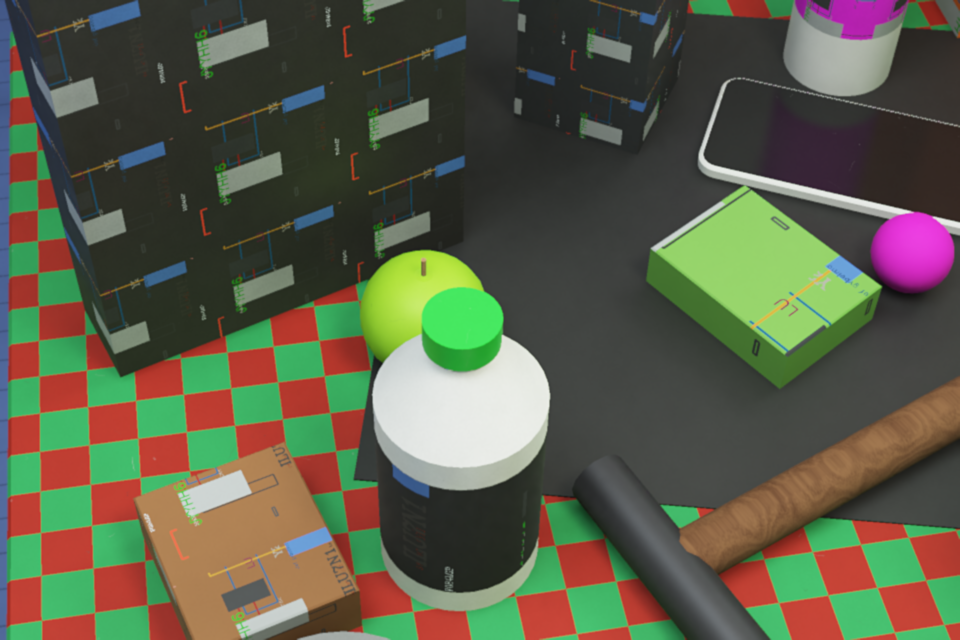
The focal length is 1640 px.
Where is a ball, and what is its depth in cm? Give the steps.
Position in the image: (912, 252)
Opposite edges: (912, 212), (912, 292)
Size in the image = 292 - 212 = 80 px
True size ~ 3.9 cm
Distance = focal length * true size / size in the image = 1640 * 3.9 / 80 = 80.0 cm
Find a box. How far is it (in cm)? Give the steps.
Position in the image: (762, 285)
Opposite edges: (688, 223), (838, 343)
Size in the image = sqrt((838 - 688)**2 + (343 - 223)**2) = 192 px
True size ~ 9.4 cm
Distance = focal length * true size / size in the image = 1640 * 9.4 / 192 = 80.3 cm
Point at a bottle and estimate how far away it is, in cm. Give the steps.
Position in the image: (460, 455)
Opposite edges: (375, 449), (545, 449)
Size in the image = 545 - 375 = 170 px
True size ~ 6.6 cm
Distance = focal length * true size / size in the image = 1640 * 6.6 / 170 = 63.7 cm
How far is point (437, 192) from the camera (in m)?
0.796
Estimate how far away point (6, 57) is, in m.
1.831
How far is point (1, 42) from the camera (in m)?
1.847
